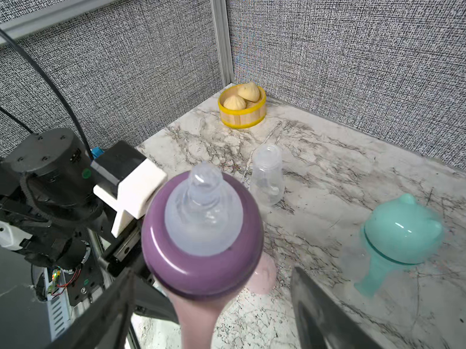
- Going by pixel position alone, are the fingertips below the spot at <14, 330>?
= no
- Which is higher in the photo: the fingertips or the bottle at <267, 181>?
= the bottle at <267, 181>
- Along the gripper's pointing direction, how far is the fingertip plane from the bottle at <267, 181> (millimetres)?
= 285
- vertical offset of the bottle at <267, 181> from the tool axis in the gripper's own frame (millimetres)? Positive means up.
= -110
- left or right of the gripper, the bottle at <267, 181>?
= right
